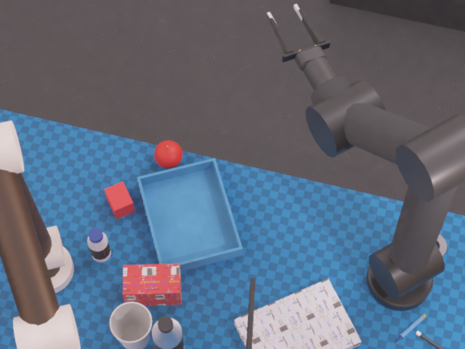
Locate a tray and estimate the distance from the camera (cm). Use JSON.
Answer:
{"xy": [189, 215], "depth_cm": 218.0}

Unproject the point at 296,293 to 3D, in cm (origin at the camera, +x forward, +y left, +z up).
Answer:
(207.6, -13.7, -25.2)

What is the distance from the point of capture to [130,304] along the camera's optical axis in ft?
6.522

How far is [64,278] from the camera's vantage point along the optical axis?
208.0cm

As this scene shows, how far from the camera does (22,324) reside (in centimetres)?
156.2

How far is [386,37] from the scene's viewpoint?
3361 millimetres

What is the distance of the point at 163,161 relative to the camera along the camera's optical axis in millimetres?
2191

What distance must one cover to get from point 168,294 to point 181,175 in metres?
0.315

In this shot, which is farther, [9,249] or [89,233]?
[89,233]

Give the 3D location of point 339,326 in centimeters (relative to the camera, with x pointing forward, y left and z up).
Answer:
(204.5, -22.4, -31.7)

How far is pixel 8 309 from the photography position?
2.085m

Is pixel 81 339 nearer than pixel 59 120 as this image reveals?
Yes

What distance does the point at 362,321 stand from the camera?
6.817ft

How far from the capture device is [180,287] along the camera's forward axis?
2.079 meters

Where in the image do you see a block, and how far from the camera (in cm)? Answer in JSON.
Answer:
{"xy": [119, 200], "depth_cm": 214.7}

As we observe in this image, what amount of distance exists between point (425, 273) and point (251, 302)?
21.63 inches

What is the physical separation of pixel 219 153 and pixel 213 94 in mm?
219

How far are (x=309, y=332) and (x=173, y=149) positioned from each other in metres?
0.508

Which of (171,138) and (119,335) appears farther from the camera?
(171,138)
